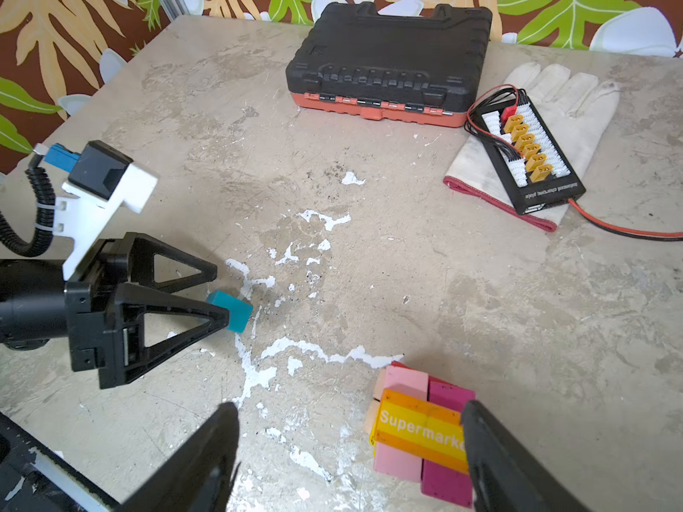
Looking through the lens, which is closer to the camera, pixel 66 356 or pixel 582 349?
pixel 582 349

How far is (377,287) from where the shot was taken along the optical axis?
0.310 meters

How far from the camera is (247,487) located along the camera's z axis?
0.248 metres

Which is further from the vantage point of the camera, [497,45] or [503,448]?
[497,45]

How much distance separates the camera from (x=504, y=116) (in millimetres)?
342

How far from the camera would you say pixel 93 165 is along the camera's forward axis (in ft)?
0.652

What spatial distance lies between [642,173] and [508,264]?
198mm

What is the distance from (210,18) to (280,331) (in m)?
0.710

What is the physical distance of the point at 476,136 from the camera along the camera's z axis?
13.98 inches

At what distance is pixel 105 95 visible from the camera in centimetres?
55.9

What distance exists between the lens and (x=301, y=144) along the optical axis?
0.424 m

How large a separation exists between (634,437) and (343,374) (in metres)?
0.237

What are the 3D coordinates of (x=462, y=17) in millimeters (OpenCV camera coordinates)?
(172, -319, 407)

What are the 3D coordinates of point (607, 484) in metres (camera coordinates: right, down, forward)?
(0.201, 0.162, 0.214)

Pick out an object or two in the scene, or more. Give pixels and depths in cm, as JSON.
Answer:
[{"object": "wood block tower", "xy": [400, 457], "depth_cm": 18.1}]

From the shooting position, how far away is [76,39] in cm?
56.6

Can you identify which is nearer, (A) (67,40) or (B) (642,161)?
(B) (642,161)

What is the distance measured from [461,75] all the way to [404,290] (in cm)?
26.0
